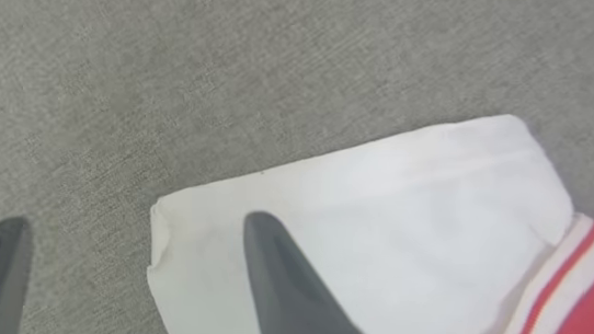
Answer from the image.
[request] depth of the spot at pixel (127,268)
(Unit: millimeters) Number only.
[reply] 191
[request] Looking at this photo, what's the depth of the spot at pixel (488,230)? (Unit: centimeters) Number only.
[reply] 20.5
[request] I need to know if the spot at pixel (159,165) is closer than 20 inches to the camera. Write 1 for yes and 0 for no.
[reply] 1
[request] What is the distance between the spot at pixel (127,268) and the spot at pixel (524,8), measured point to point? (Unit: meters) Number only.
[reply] 0.173
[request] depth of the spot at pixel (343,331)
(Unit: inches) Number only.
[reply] 3.1
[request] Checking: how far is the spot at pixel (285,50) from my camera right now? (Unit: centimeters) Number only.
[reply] 20.8
